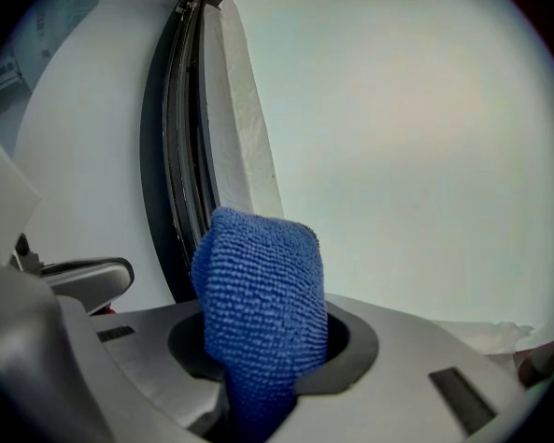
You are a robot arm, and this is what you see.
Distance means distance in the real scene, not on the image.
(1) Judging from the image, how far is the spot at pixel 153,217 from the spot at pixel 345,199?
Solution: 22.1 cm.
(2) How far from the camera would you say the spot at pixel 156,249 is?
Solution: 15.1 cm.
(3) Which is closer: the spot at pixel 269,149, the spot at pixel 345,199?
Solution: The spot at pixel 345,199.
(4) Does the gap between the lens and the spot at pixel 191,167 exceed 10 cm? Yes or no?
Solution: Yes.
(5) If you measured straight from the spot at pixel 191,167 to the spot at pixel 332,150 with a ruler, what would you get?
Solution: 15.0 cm.
